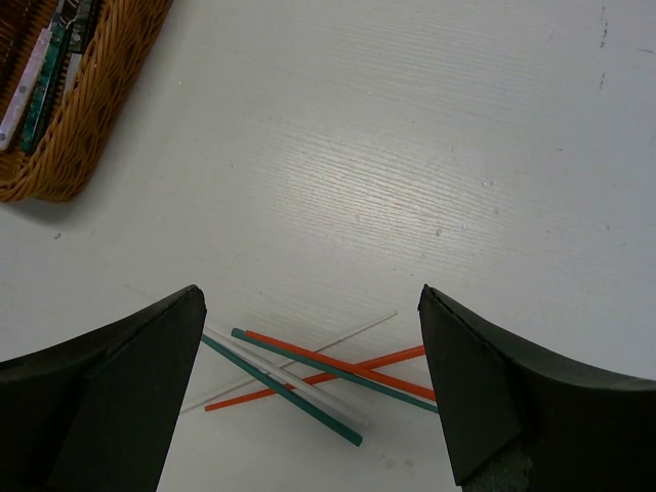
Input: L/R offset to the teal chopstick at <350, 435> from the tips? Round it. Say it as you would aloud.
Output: right by one inch
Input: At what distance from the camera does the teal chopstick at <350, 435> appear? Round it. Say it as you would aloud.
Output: twelve inches
